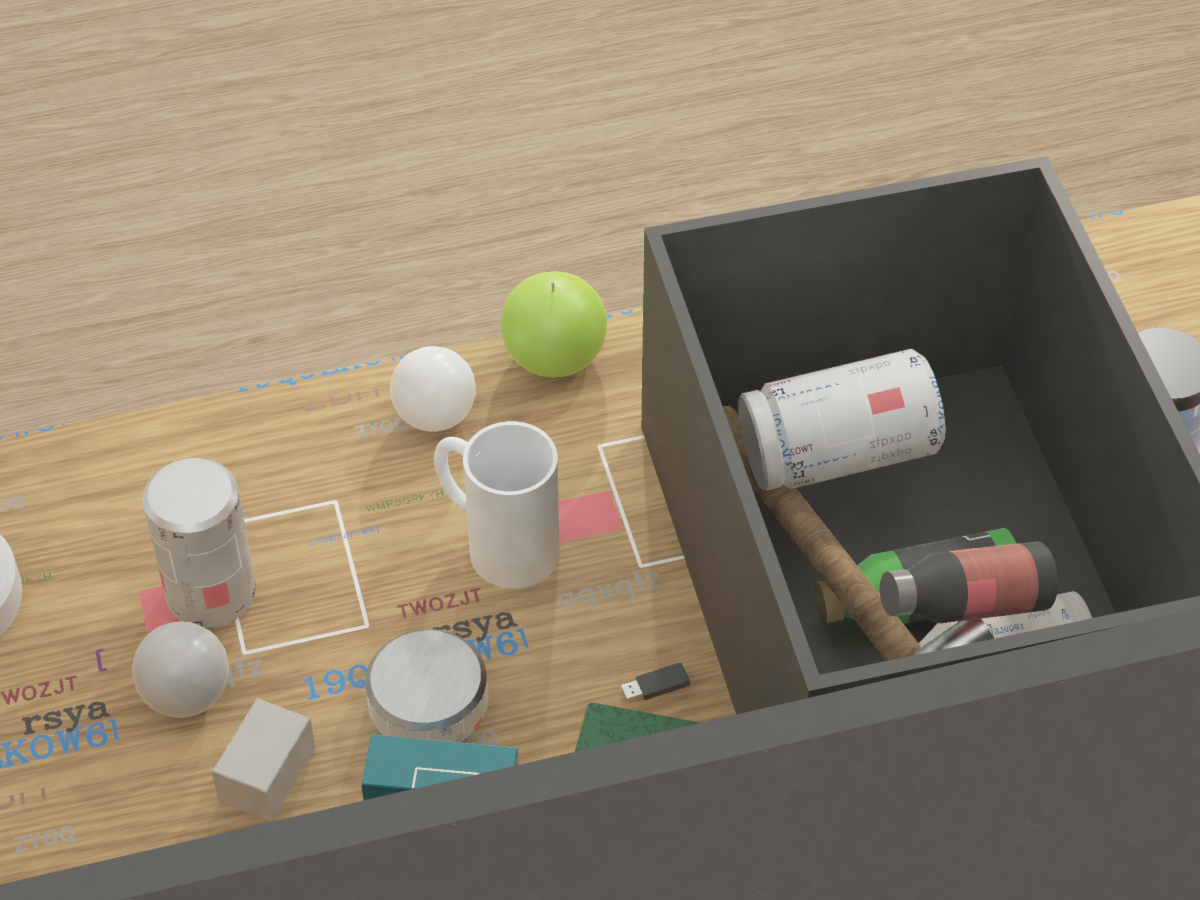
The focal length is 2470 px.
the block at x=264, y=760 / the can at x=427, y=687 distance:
0.12 m
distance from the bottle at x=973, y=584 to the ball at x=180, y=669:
0.54 m
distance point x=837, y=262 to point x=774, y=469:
0.17 m
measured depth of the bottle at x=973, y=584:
1.64 m
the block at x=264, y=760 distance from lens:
1.67 m
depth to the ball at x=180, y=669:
1.69 m
